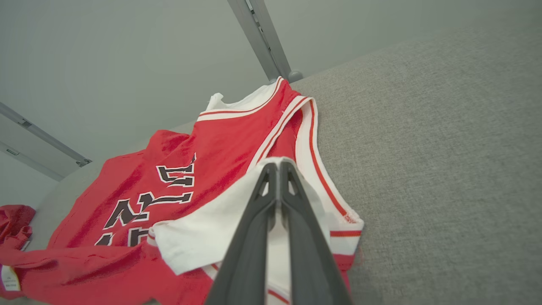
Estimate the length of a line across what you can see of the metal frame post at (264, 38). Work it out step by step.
Physical span ≈ 7.2 cm
Edge pixels: (251, 46), (276, 33)
Span in the image = √((276 − 251)² + (46 − 33)²) = 28 px
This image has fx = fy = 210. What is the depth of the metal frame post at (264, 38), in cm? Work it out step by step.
Depth = focal length × physical span ÷ span in the image = 210 × 7.2 ÷ 28 = 54.0 cm
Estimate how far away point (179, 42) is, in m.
0.55
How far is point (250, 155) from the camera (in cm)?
21.8
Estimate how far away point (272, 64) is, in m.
0.58
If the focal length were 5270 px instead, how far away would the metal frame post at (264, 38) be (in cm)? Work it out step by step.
Depth = focal length × physical span ÷ span in the image = 5270 × 7.2 ÷ 28 = 1355.1 cm
